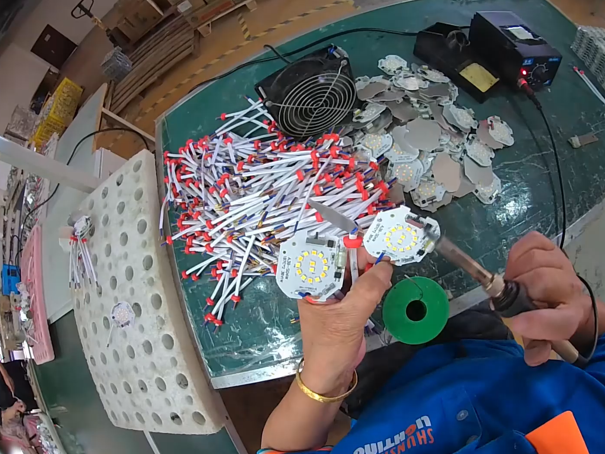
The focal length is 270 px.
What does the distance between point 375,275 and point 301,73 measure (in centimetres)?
24.7

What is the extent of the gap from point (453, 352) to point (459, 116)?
0.347 m

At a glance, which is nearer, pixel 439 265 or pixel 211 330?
pixel 439 265

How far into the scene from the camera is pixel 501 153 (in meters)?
0.296

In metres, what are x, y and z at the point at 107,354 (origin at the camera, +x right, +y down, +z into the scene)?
(-0.414, 0.266, 0.398)

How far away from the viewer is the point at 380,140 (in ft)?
1.087

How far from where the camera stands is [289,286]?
0.181 meters

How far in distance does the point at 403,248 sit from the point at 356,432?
0.233m

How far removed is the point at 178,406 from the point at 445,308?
433mm

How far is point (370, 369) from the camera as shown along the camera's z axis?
37.8 cm

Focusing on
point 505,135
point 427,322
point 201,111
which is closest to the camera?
point 427,322

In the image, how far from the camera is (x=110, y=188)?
0.478 m

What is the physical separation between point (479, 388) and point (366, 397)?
234mm

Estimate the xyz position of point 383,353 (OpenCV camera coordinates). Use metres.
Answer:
(0.128, 0.205, 0.379)

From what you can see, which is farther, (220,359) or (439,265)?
(220,359)

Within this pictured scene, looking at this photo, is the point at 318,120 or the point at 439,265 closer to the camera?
the point at 439,265

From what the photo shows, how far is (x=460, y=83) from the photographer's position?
0.336 metres

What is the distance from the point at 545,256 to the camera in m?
0.124

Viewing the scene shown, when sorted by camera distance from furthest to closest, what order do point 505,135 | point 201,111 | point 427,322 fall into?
point 201,111 > point 505,135 > point 427,322

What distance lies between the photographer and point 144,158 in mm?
463

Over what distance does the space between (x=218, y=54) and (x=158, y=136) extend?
163.8 centimetres

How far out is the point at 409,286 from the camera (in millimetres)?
248

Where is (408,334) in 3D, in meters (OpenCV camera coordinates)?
(0.105, 0.106, 0.233)
